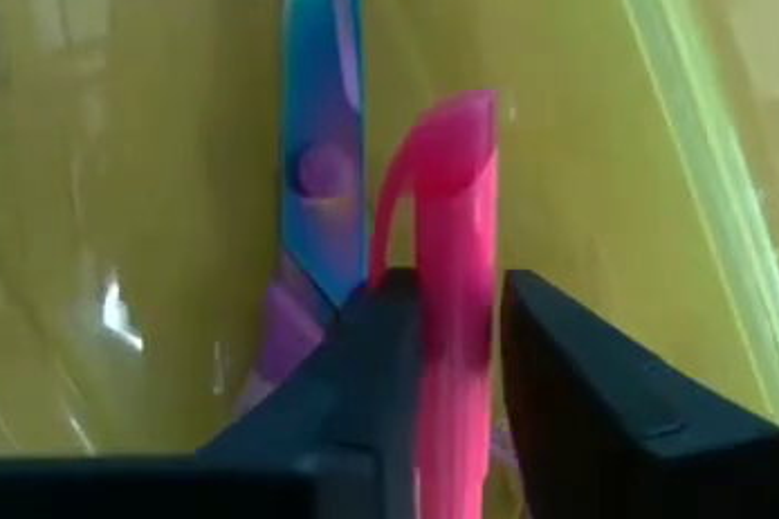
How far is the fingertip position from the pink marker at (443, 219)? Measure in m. The pink marker at (443, 219) sits 0.015 m from the gripper's fingertips.
